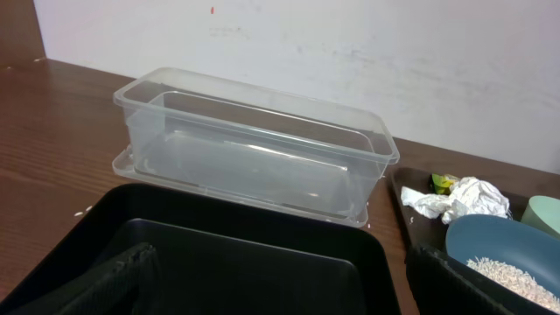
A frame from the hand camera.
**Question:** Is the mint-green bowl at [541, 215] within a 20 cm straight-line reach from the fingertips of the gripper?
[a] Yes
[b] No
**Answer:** b

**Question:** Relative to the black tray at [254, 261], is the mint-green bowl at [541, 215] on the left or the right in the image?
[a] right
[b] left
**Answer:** a

